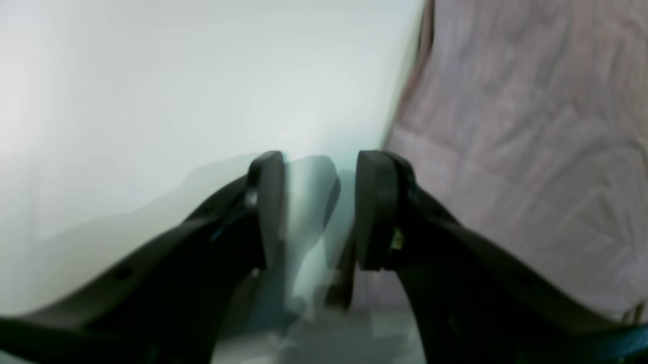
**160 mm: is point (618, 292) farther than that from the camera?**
Yes

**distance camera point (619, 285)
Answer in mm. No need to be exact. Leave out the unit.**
226

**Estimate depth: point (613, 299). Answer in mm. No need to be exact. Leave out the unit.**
226

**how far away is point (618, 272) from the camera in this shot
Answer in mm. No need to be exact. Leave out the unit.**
222

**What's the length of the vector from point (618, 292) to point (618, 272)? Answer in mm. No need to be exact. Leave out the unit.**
20

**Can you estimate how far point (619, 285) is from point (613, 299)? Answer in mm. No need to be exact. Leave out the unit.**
13

